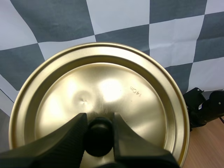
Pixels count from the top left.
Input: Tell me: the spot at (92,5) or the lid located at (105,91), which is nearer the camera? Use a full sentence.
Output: Of the spot at (92,5) and the lid located at (105,91), the one in front from the camera's view is the lid located at (105,91).
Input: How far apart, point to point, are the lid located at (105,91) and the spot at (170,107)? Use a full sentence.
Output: The direct distance between the lid located at (105,91) and the spot at (170,107) works out to 7.2 cm.
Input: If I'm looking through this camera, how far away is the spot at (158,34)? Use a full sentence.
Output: In camera coordinates, the spot at (158,34) has a depth of 40.7 cm.
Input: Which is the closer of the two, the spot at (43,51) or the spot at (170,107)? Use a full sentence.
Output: Of the spot at (170,107) and the spot at (43,51), the one nearer the lens is the spot at (170,107).
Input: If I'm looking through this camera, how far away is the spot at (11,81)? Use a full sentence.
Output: The spot at (11,81) sits 41.6 cm from the camera.
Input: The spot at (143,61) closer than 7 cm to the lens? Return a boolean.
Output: false
